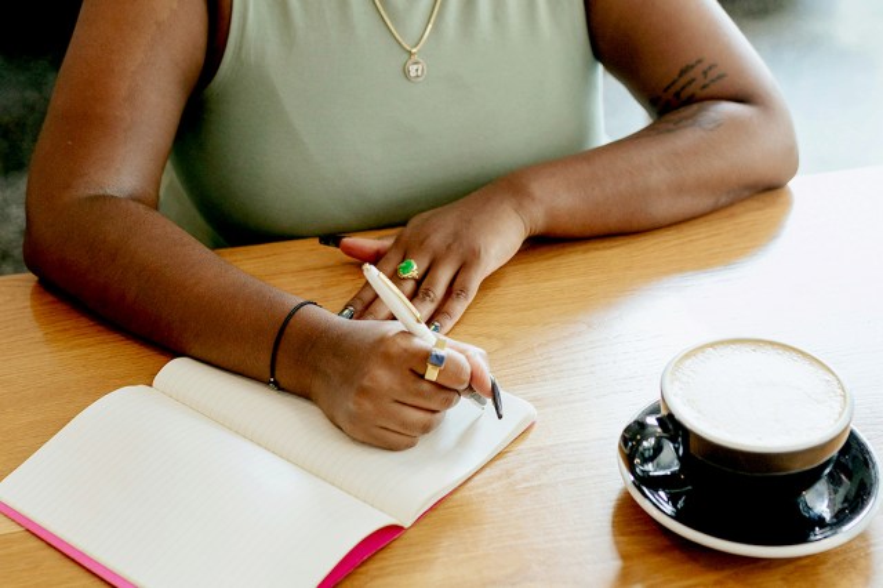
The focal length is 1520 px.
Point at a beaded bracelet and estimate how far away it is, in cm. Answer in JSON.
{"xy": [279, 340], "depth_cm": 96.6}
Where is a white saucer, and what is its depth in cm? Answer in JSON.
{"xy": [745, 512], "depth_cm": 81.1}
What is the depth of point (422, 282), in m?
1.058
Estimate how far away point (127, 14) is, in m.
1.088
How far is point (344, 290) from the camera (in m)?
1.067
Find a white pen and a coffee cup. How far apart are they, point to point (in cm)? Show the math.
White pen: at (407, 315), depth ~ 92.2 cm
Coffee cup: at (755, 409), depth ~ 80.3 cm
Difference across the image ~ 19.2 cm
Depth difference = 92.2 - 80.3 = 11.9 cm
Straight-line distance = sqrt(difference across the image**2 + depth difference**2) = sqrt(19.2**2 + 11.9**2) = 22.6 cm
